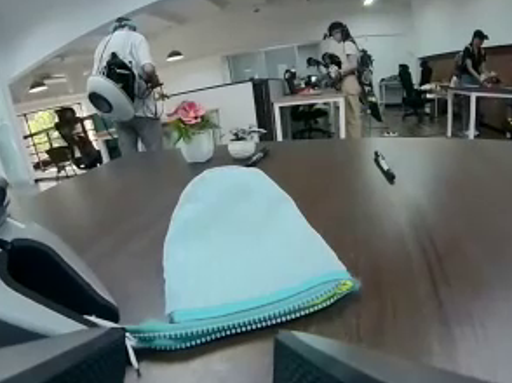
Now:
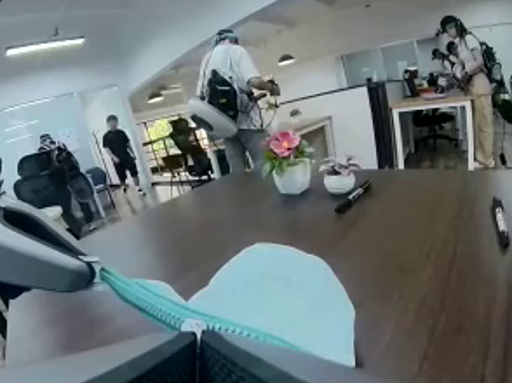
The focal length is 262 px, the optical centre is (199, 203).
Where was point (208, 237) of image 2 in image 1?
[124, 201]
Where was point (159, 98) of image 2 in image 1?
[42, 87]
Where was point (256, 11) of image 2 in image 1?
[152, 3]
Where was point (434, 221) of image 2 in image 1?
[329, 169]
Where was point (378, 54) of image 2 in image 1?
[261, 56]
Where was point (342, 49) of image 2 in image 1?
[228, 49]
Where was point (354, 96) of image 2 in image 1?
[240, 90]
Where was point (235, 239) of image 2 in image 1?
[154, 198]
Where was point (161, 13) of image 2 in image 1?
out of view
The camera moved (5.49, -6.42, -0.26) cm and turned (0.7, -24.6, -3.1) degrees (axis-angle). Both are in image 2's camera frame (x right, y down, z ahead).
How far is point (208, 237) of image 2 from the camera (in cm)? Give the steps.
Match in image 1: (124, 201)
Lens distortion: small
Without the rotation = (124, 201) rotated by (-0.7, 24.6, 3.1) degrees = (239, 203)
Shift in y = 203 - 237 = -34 px
Pixels from centre = 203 - 203 = 0 px
Depth = (focal length * move down - pixels from centre * move ahead) / shift = (262 * (-6.42) - 0 * (-0.26)) / (-34) = (-1682.04 - 0) / (-34) = -1682.04 / (-34) = 49.5 cm
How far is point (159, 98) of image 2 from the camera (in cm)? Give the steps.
Match in image 1: (42, 87)
Lens distortion: too large to triangulate
Estimated depth ≈ 521.6 cm
